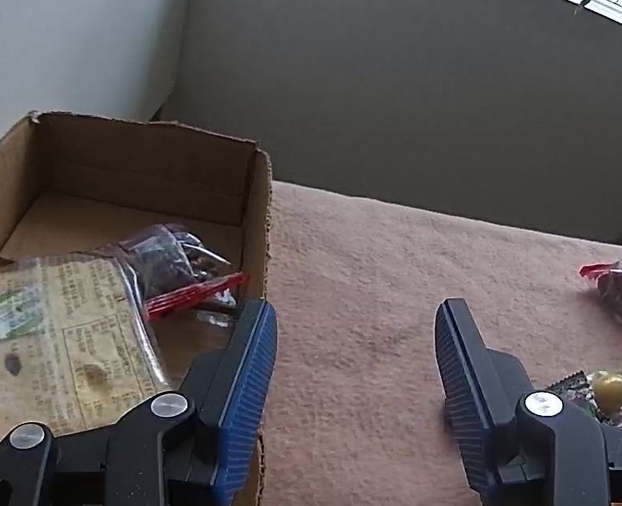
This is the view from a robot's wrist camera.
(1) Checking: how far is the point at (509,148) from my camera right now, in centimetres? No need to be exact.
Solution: Around 84 cm.
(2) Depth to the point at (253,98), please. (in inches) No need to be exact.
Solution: Looks like 32 in.
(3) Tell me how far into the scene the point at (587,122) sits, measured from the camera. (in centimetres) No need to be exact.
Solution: The point at (587,122) sits about 79 cm away.
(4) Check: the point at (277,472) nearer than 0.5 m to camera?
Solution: Yep.
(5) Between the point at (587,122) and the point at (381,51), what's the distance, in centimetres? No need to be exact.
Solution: Close to 42 cm.
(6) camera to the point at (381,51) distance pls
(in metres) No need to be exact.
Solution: Roughly 0.74 m.
